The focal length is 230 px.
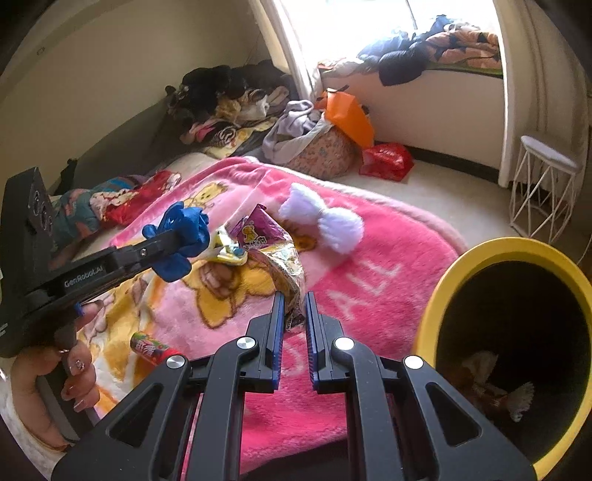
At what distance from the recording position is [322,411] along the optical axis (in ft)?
0.544

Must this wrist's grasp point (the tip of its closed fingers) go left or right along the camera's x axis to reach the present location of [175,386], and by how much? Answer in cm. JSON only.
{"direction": "left", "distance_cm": 3.8}

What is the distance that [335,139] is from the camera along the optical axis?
4.379ft

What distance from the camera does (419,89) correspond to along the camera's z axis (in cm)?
98.4

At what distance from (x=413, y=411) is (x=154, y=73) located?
2.726 m

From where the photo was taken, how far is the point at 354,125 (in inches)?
51.01

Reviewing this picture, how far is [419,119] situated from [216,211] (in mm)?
1385

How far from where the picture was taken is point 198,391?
0.063 meters

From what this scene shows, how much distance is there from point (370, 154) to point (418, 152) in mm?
371

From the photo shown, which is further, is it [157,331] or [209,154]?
[209,154]

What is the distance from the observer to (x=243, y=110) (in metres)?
1.485

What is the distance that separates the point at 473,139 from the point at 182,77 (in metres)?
2.581

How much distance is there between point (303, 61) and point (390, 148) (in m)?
0.971

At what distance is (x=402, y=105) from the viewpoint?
115.8cm

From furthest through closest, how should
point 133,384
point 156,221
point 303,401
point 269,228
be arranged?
point 156,221 > point 133,384 > point 303,401 > point 269,228

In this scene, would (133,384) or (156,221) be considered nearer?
(133,384)

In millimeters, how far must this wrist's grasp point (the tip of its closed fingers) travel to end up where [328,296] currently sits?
127

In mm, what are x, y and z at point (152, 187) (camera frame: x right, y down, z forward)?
(-733, -291, 986)

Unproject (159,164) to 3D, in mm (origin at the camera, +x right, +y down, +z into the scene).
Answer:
(-1251, -735, 1747)

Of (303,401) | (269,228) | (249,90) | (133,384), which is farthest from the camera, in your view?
(249,90)

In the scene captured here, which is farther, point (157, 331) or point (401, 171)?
point (401, 171)

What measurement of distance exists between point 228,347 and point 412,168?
1.574m

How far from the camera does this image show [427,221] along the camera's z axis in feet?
0.949

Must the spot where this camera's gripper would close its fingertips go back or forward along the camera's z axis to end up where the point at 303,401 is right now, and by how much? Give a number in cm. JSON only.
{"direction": "forward", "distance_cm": 4.6}

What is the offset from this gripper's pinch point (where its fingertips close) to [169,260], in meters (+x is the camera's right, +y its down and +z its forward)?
(-0.103, -0.022, 0.035)

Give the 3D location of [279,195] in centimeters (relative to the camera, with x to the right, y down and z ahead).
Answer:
(-2.9, -9.1, 42.6)

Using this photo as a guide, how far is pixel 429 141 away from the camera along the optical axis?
1.188 meters
